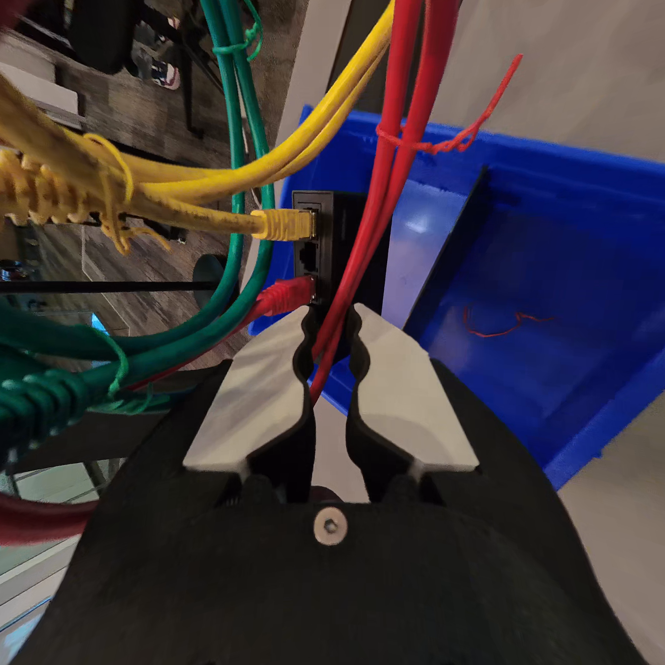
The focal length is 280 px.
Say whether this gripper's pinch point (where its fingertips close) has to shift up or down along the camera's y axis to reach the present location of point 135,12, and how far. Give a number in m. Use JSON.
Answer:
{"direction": "up", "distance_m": 1.105}

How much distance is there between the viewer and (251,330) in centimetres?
30.0

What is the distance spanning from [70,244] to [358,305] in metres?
4.665

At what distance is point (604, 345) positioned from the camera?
21.2 cm

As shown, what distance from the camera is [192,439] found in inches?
2.67

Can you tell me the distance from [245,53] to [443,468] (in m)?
0.157

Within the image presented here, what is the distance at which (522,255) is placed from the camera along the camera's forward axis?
23.4 cm

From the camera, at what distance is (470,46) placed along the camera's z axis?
0.235m

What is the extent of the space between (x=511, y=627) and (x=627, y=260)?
0.851ft

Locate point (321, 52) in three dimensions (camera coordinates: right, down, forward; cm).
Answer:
(-1.2, -31.7, 31.6)

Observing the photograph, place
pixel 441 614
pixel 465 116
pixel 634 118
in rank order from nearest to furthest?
pixel 441 614 < pixel 634 118 < pixel 465 116

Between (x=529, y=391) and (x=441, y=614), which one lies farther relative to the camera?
(x=529, y=391)

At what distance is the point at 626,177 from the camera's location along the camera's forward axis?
0.432 ft

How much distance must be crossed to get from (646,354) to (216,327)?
0.253m

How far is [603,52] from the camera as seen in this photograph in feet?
0.630

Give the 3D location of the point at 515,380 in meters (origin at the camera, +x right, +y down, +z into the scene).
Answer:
(0.164, 0.043, 0.250)

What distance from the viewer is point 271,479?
0.069 meters

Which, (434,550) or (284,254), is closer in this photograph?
(434,550)

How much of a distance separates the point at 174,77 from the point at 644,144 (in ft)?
7.510

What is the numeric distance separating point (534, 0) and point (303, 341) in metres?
0.317

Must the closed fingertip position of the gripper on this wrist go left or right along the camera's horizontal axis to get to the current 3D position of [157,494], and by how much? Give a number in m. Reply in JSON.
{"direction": "left", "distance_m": 0.036}

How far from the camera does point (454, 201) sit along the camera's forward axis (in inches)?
10.11

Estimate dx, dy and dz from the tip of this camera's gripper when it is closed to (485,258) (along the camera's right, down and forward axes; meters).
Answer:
(0.136, -0.056, 0.107)

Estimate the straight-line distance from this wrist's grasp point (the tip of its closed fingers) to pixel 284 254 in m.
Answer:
0.162

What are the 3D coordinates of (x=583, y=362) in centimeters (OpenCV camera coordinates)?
(19.9, 2.4, 22.1)

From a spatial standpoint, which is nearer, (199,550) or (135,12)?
(199,550)

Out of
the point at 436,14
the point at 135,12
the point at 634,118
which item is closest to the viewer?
the point at 436,14
